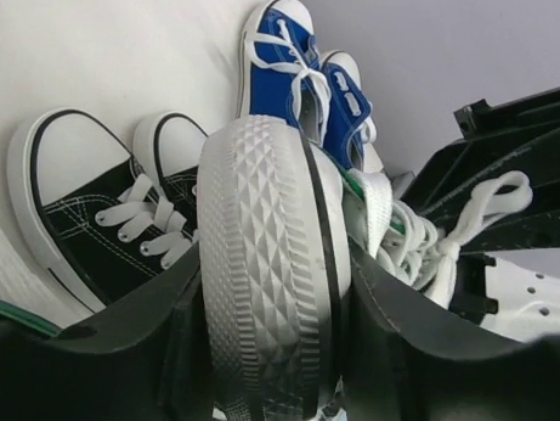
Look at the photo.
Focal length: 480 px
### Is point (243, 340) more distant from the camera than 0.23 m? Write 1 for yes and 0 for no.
0

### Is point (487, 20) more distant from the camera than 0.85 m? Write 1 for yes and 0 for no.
0

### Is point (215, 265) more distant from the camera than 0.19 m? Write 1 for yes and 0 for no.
0

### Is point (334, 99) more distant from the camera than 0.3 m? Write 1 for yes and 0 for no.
1

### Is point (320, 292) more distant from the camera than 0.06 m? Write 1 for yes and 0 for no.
1

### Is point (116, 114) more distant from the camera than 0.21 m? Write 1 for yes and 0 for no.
1

